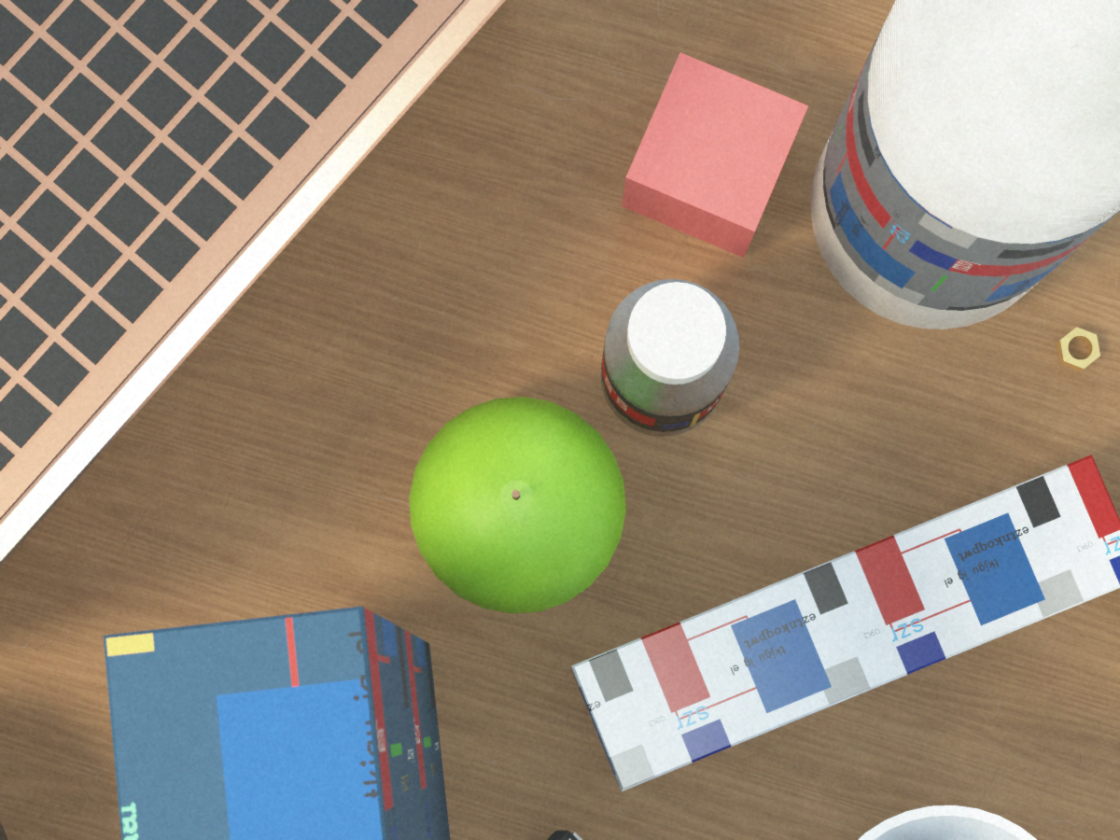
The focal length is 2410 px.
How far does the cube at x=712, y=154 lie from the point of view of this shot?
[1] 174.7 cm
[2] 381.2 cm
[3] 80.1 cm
[3] 80.1 cm
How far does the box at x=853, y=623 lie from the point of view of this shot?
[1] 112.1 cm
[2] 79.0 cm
[2] 79.0 cm
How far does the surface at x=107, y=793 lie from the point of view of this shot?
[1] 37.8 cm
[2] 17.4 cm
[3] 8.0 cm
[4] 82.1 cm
[4] 82.1 cm
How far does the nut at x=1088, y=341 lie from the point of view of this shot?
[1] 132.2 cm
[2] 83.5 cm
[2] 83.5 cm
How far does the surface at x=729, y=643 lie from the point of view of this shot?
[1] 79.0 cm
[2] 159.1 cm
[1] 79.0 cm
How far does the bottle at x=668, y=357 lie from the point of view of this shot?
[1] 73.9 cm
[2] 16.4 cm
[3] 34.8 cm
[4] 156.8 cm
[1] 73.9 cm
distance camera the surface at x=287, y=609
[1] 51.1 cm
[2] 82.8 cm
[2] 82.8 cm
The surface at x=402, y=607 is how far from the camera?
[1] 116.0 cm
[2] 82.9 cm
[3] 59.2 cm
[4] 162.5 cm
[2] 82.9 cm
